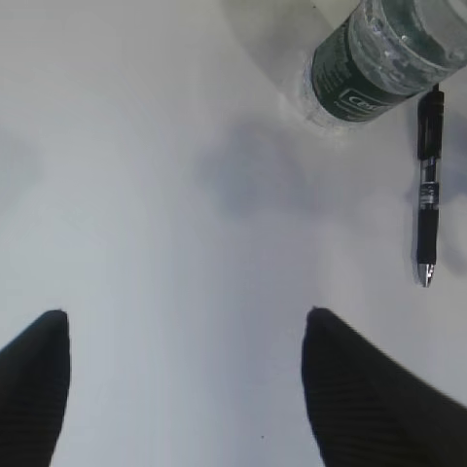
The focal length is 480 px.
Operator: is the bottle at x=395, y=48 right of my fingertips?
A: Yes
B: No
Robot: A: Yes
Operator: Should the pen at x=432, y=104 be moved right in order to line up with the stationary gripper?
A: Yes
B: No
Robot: B: No
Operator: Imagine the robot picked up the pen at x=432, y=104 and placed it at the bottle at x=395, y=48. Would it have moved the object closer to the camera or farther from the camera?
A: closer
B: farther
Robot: A: closer
